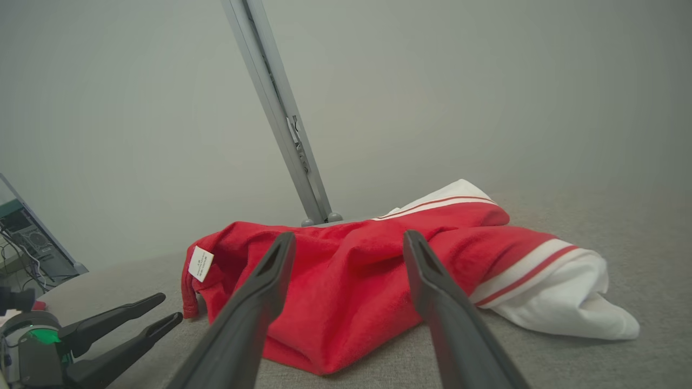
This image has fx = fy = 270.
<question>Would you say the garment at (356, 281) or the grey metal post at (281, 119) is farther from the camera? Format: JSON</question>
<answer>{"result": "grey metal post"}</answer>
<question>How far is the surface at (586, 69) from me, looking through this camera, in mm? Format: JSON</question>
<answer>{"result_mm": 475}</answer>
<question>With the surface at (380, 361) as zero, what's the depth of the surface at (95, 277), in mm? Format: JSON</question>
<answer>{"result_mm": 293}</answer>
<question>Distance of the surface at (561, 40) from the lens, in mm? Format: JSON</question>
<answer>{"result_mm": 462}</answer>
